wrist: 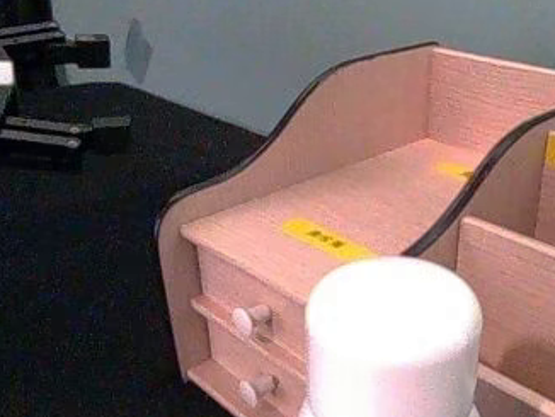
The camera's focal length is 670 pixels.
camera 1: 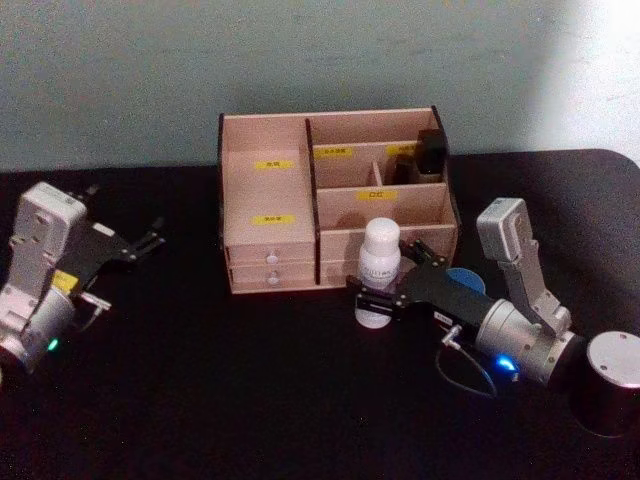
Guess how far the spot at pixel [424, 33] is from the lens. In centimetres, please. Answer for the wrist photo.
around 49 cm
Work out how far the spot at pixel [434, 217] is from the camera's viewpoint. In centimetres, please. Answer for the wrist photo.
around 30 cm
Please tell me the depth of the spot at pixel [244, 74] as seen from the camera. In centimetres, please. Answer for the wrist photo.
around 68 cm
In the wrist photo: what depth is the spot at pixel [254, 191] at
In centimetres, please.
around 33 cm
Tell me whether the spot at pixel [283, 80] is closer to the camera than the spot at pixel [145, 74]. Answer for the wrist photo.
yes
